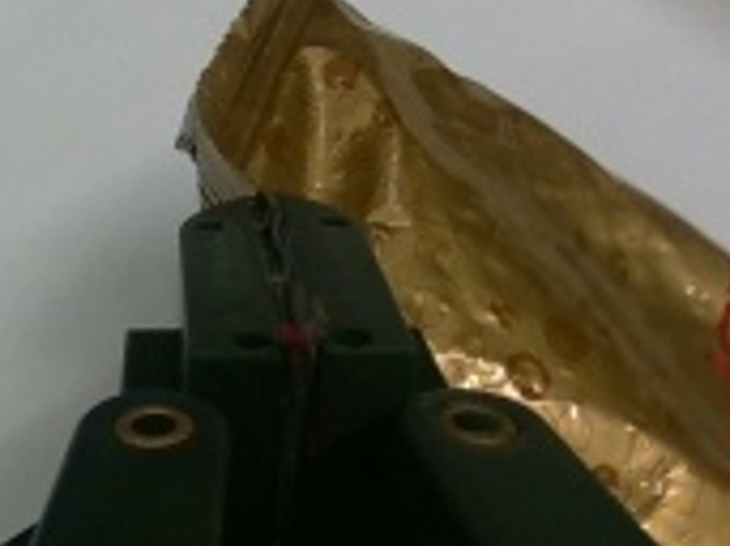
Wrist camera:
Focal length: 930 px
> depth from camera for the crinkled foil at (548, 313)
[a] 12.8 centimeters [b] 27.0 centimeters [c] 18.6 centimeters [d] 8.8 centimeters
a
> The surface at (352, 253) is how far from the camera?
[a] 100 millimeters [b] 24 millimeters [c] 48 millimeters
a
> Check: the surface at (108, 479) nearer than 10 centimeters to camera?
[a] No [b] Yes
b
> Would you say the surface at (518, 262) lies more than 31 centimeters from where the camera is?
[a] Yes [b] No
b
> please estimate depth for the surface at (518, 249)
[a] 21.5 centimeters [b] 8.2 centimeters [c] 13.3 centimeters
c
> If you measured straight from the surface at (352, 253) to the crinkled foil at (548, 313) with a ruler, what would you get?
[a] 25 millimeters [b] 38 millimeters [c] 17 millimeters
b
